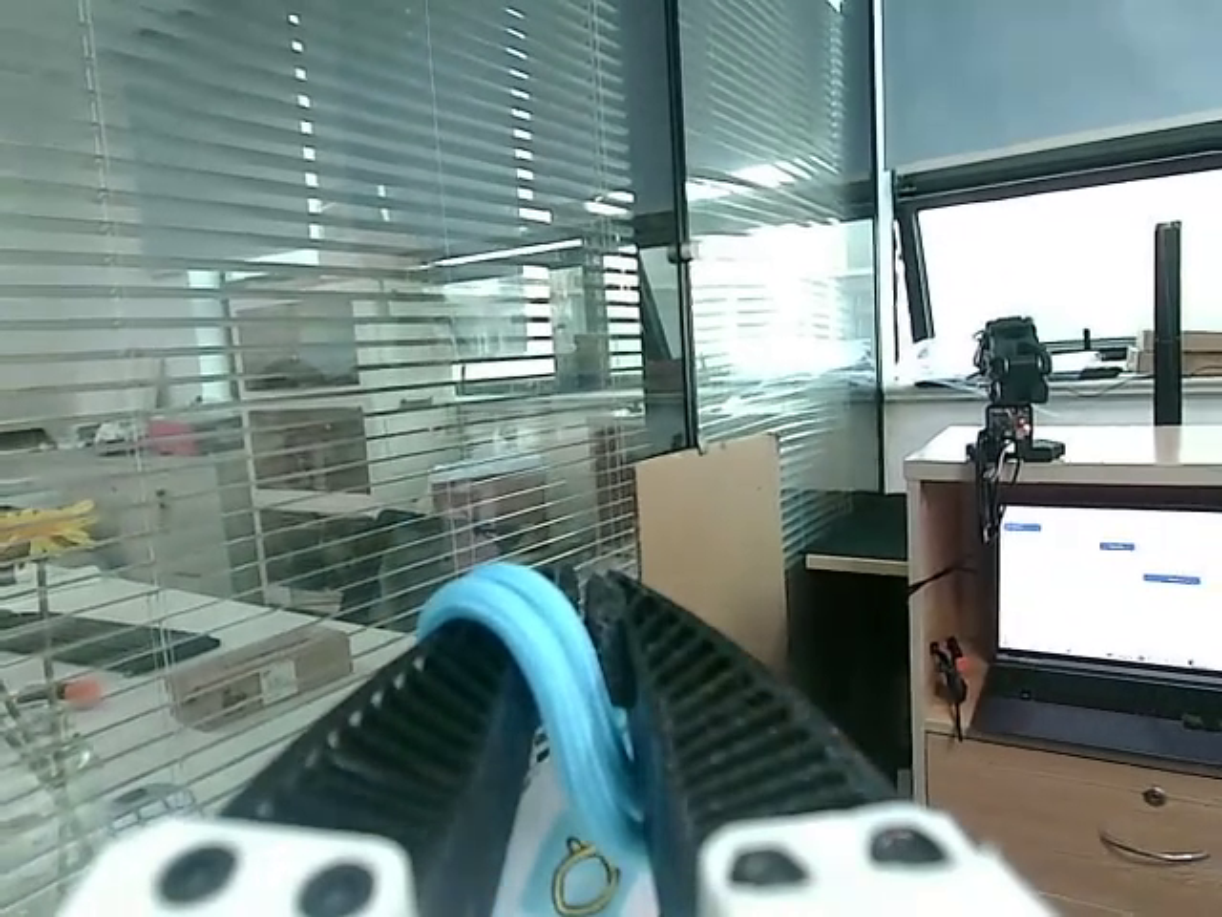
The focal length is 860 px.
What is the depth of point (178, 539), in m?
0.732
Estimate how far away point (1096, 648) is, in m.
1.356
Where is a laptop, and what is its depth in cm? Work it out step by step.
Location: (1106, 610)
Edge pixels: (1096, 749), (1103, 506)
Span in the image = √((1103 − 1096)² + (749 − 506)²) = 243 px
Physical span ≈ 36.0 cm
Distance = focal length × physical span ÷ span in the image = 860 × 36.0 ÷ 243 = 127.4 cm
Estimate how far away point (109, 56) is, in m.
0.684
